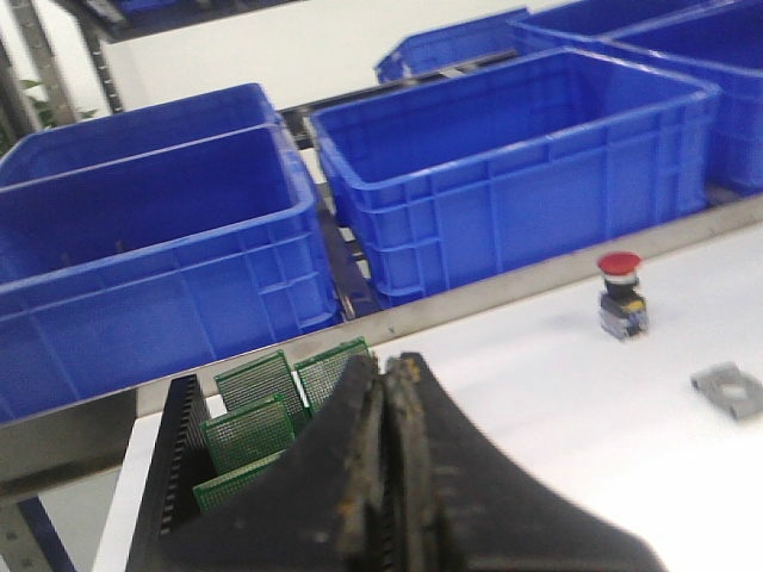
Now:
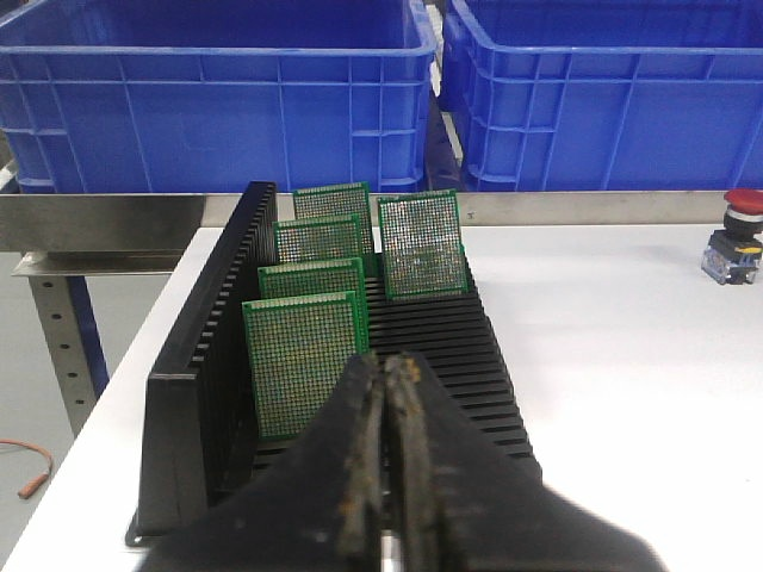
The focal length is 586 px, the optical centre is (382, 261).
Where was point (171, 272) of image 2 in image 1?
[119, 467]
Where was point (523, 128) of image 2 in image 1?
[412, 243]
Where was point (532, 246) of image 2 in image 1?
[452, 344]
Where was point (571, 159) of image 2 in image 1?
[463, 255]
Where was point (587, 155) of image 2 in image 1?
[475, 249]
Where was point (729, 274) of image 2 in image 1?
[625, 329]
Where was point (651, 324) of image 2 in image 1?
[570, 400]
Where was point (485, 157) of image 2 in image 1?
[388, 275]
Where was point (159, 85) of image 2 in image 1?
[62, 304]
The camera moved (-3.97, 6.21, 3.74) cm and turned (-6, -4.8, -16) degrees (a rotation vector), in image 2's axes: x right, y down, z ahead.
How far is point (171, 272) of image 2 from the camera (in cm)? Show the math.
In image 1: (119, 467)
Lens distortion: small
Without the rotation = (119, 467) rotated by (6, 4.8, 16) degrees = (146, 327)
Disparity in y = 327 - 272 = 55 px
Pixels from centre = 327 - 261 = 66 px
Depth = (focal length × move down - pixels from centre × move ahead) / disparity = (586 × 6.21 - 66 × 3.74) / 55 = (3639.06 - 246.84) / 55 = 3392.22 / 55 = 61.7 cm
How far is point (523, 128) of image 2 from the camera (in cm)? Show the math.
In image 1: (412, 243)
Lens distortion: small
Without the rotation = (412, 243) rotated by (6, 4.8, 16) degrees = (474, 198)
Disparity in y = 198 - 128 = 70 px
Pixels from centre = 198 - 261 = -63 px
Depth = (focal length × move down - pixels from centre × move ahead) / disparity = (586 × 6.21 - (-63) × 3.74) / 70 = (3639.06 - (-235.62)) / 70 = 3874.68 / 70 = 55.4 cm
